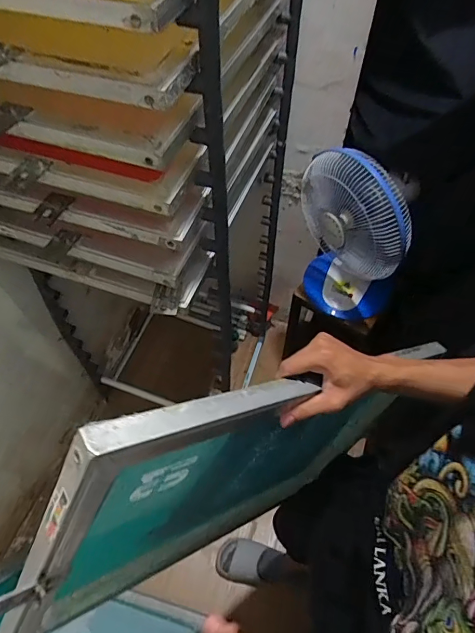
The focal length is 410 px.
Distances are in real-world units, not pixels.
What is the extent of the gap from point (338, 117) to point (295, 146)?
0.141m

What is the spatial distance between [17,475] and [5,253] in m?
0.806

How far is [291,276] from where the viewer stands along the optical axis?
1.731 meters

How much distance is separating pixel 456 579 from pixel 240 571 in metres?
1.146

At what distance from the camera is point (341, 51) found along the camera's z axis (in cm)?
99.4

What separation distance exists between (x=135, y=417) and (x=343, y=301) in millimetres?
1050

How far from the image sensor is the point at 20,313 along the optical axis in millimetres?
1103

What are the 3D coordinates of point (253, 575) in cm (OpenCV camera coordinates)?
(4.8, 79.0, 126.3)

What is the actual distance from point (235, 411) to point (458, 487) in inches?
7.42

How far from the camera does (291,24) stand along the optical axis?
3.033 ft

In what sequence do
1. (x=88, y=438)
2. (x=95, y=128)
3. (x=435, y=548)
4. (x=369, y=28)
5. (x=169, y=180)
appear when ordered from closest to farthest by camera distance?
(x=88, y=438) → (x=435, y=548) → (x=95, y=128) → (x=169, y=180) → (x=369, y=28)

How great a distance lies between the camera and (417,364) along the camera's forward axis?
0.491 metres

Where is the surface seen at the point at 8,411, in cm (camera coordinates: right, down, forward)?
(-67.5, 28.1, 122.0)

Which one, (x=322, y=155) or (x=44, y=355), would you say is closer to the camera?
(x=322, y=155)

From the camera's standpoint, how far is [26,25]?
53.5 cm

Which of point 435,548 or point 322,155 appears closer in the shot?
point 435,548

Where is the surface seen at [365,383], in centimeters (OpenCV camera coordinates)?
(14.7, 7.7, 47.8)

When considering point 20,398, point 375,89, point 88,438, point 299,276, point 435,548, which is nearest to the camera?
point 88,438

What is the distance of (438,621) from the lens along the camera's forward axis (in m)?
0.295

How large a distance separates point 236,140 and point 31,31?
629mm

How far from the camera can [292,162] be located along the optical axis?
4.242ft

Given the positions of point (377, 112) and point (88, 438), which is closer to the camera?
point (88, 438)

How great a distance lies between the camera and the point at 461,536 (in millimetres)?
298
